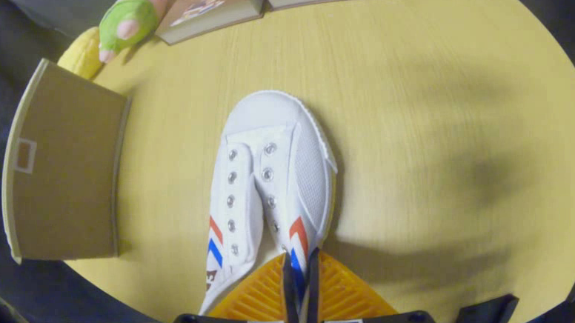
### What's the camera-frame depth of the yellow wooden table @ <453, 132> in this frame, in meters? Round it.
Its depth is about 0.17 meters.

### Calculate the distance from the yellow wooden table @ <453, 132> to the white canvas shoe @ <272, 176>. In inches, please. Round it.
Roughly 6 inches.

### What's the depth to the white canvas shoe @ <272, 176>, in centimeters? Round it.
Estimated at 16 centimeters.

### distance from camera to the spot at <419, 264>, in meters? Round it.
Depth: 0.16 meters.

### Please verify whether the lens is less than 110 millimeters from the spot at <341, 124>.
no

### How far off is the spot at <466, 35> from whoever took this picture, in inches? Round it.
Roughly 7 inches.

